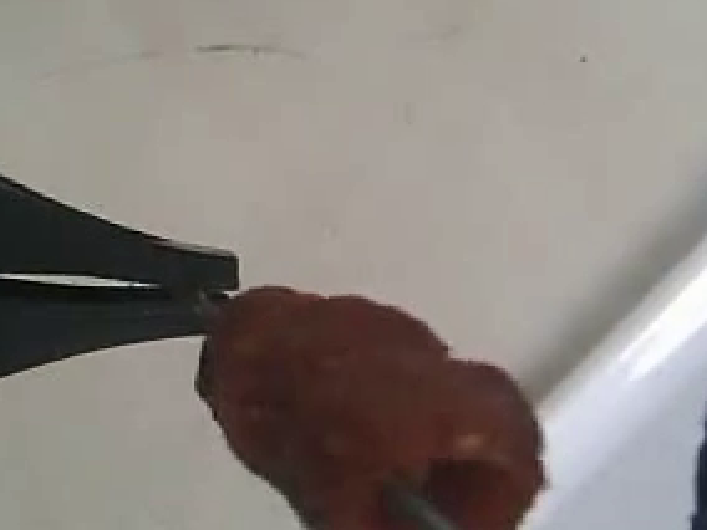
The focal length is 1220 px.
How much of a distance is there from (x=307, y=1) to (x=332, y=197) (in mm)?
79

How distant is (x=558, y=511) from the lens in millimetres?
322

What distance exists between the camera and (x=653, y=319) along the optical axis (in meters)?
0.31

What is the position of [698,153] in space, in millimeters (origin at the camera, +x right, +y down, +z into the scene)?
(88, -29, 317)

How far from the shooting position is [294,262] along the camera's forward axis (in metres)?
0.41

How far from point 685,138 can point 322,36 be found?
0.15 meters

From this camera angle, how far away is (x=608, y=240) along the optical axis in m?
0.33

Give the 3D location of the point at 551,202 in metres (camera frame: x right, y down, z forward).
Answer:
(0.055, -0.017, 0.344)

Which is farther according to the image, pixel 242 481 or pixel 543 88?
pixel 242 481

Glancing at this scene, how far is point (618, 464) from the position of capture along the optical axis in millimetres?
314

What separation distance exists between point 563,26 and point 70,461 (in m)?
0.24

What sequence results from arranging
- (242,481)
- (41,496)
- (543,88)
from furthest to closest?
(41,496)
(242,481)
(543,88)

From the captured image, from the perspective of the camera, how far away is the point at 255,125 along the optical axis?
43.6 centimetres

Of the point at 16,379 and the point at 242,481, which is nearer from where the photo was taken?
the point at 242,481

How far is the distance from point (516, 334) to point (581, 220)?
0.118ft

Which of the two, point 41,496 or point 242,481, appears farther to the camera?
point 41,496

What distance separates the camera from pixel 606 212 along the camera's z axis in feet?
1.09

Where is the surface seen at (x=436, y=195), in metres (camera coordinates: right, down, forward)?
(0.025, -0.021, 0.372)

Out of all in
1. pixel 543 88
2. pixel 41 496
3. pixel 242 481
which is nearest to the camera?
pixel 543 88

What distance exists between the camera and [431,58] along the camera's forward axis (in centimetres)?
38.6

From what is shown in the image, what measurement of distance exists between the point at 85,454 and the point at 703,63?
0.26 meters

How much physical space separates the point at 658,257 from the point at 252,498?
6.04 inches

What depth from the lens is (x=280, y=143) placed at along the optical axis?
0.42 metres
